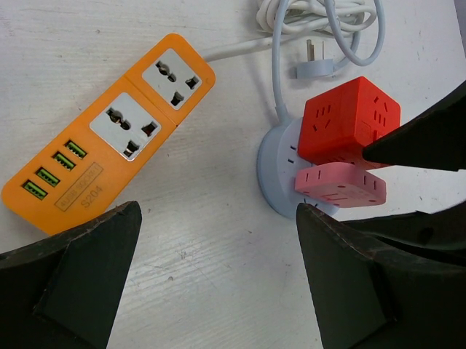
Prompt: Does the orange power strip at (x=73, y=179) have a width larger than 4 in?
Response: No

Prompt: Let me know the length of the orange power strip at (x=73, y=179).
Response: Best guess, 6.2 in.

